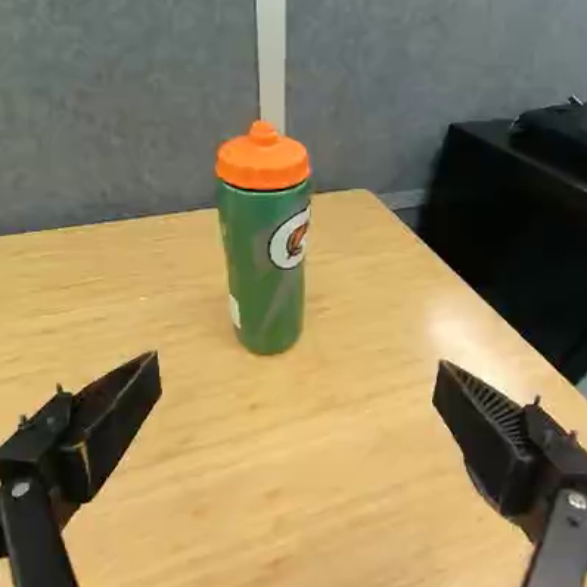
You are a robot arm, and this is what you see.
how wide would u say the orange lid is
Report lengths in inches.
2.5 inches or so.

